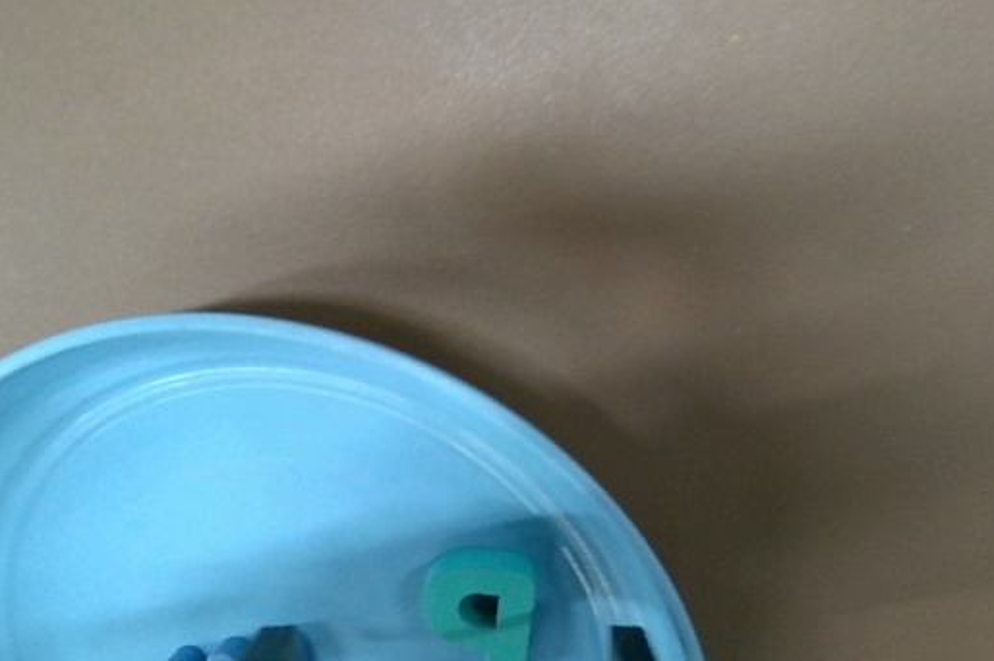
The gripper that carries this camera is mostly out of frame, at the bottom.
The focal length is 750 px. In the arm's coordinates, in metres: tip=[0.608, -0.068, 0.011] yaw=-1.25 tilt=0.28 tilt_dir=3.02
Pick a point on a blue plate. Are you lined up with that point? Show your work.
Blue plate: at (142, 488)
Going straight down, the gripper lands at: (456, 641)
Gap right in the picture ~ -0.073 m
Gap up in the picture ~ 0.033 m
Picture right, in the arm's axes = (cos(yaw), sin(yaw)) = (cos(-1.25), sin(-1.25)) = (0.315, -0.949)
Picture up, in the arm's axes = (-sin(yaw), cos(yaw)) = (0.949, 0.315)
Move = gap right * picture right + gap up * picture up = -0.073 * (0.315, -0.949) + 0.033 * (0.949, 0.315) = (0.008, 0.080) m
Target = tip + move = (0.608, -0.068) + (0.008, 0.080) = (0.616, 0.012) m
Distance to move = sqrt(0.008**2 + 0.080**2) = 0.080 m
Lined up (within 0.02 m)? 0.080 >= 0.02, so no
